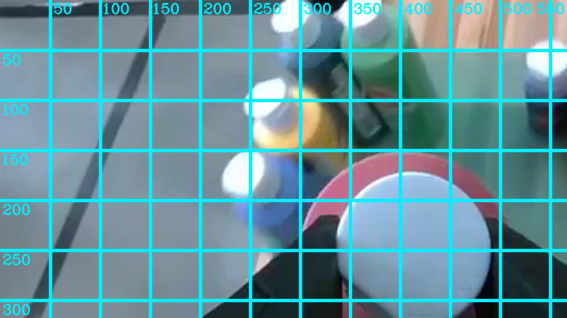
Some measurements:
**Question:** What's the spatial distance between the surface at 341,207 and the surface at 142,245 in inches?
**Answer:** ~64.5 inches

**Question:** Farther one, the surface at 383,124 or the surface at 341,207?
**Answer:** The surface at 383,124.

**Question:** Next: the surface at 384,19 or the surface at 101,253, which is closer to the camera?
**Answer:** The surface at 384,19 is the nearer one.

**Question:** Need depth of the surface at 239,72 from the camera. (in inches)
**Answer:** Depth: 70.0 inches.

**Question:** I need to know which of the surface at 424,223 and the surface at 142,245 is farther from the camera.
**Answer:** Probably the surface at 142,245.

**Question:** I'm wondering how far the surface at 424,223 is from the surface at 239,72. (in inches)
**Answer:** It's about 67.7 inches.

